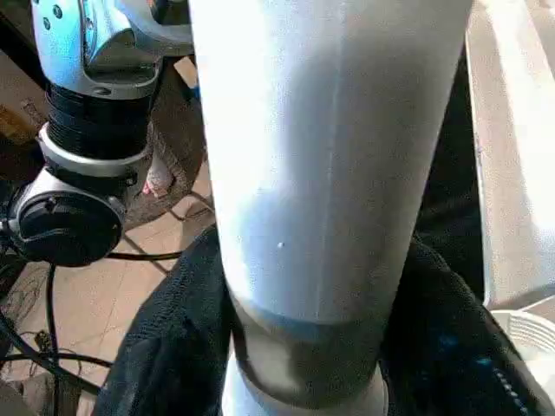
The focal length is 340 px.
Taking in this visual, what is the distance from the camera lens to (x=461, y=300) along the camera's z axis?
6.4 cm

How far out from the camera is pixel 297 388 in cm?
7.4

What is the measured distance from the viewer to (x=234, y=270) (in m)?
0.07

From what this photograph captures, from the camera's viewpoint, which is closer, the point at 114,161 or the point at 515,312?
the point at 515,312

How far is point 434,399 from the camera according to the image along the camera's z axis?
59mm

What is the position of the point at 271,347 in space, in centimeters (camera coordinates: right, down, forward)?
(-0.1, 2.8, 7.0)

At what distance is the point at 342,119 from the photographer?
44mm

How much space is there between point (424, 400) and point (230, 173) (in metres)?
0.05

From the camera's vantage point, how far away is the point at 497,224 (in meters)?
0.23

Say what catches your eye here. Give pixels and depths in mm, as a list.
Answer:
- leg (329, 157): 47 mm

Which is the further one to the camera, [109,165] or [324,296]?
[109,165]

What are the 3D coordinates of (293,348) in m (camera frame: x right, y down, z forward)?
(0.003, 0.027, 0.068)

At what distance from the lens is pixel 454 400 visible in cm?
5.6

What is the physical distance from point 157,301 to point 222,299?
0.040ft

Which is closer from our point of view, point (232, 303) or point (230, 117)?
point (230, 117)

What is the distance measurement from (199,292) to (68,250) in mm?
284

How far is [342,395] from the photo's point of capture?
0.07 m

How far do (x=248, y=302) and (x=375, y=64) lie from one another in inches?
1.84
